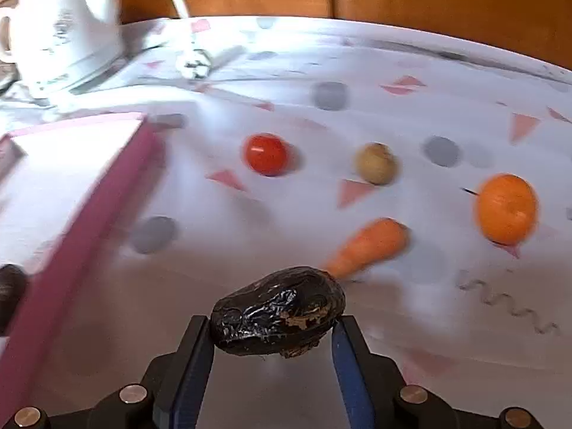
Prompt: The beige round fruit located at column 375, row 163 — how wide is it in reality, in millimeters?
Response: Approximately 27 mm.

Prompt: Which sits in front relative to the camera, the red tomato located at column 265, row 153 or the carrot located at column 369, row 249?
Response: The carrot.

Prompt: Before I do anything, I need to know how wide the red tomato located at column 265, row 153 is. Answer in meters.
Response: Approximately 0.032 m.

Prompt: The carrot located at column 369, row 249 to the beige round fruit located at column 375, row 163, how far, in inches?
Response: Approximately 2.6 in.

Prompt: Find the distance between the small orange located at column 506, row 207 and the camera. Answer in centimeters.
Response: Approximately 17.5 cm.

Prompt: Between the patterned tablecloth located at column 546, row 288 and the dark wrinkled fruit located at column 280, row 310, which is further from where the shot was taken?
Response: The patterned tablecloth.

